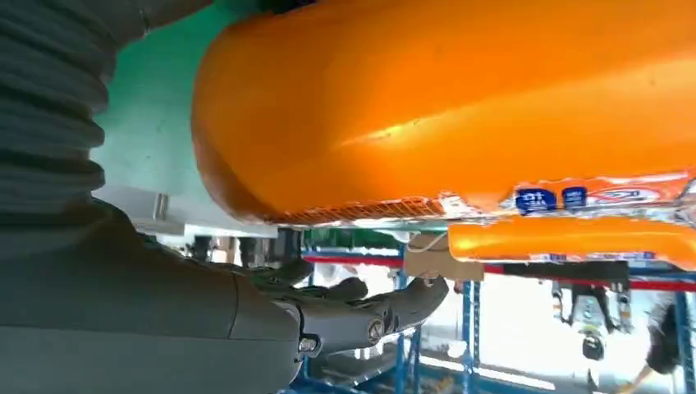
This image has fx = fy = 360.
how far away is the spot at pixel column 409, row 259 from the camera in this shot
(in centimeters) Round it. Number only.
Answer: 94
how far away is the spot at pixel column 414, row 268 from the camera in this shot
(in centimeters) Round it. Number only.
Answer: 94
